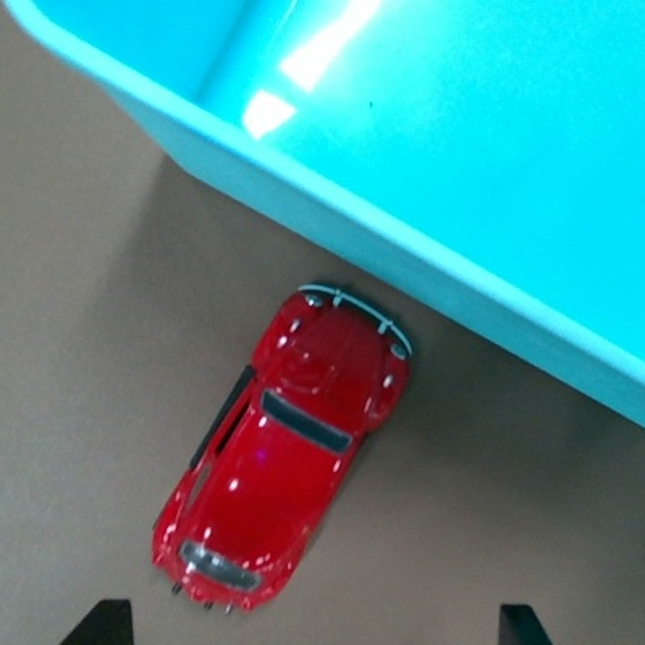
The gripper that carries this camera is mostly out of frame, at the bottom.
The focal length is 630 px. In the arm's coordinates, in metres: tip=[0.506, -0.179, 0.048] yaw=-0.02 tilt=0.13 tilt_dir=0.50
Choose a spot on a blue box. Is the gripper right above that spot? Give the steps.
Blue box: at (569, 243)
Going straight down, the gripper lands at: (311, 551)
Offset right in the picture ≈ 0.094 m
Offset up in the picture ≈ 0.108 m
Picture right, in the arm's axes = (cos(yaw), sin(yaw)) = (cos(-0.02), sin(-0.02)) = (1.000, -0.020)
Picture up, in the arm's axes = (-sin(yaw), cos(yaw)) = (0.020, 1.000)
Move = offset right × picture right + offset up × picture up = 0.094 × (1.000, -0.020) + 0.108 × (0.020, 1.000) = (0.096, 0.106) m
New position = tip + move = (0.506, -0.179) + (0.096, 0.106) = (0.602, -0.073) m
Distance to move = √(0.096² + 0.106²) = 0.143 m
Lined up (within 0.02 m)? 0.143 ≥ 0.02, so no
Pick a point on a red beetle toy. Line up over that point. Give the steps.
Red beetle toy: at (283, 469)
Going straight down, the gripper lands at: (311, 551)
Offset right in the picture ≈ -0.010 m
Offset up in the picture ≈ 0.035 m
Picture right, in the arm's axes = (cos(yaw), sin(yaw)) = (cos(-0.02), sin(-0.02)) = (1.000, -0.020)
Picture up, in the arm's axes = (-sin(yaw), cos(yaw)) = (0.020, 1.000)
Move = offset right × picture right + offset up × picture up = -0.010 × (1.000, -0.020) + 0.035 × (0.020, 1.000) = (-0.009, 0.035) m
New position = tip + move = (0.506, -0.179) + (-0.009, 0.035) = (0.497, -0.144) m
Distance to move = √((-0.009)² + 0.035²) = 0.036 m
Lined up to begin with (within 0.02 m)? 0.036 ≥ 0.02, so no
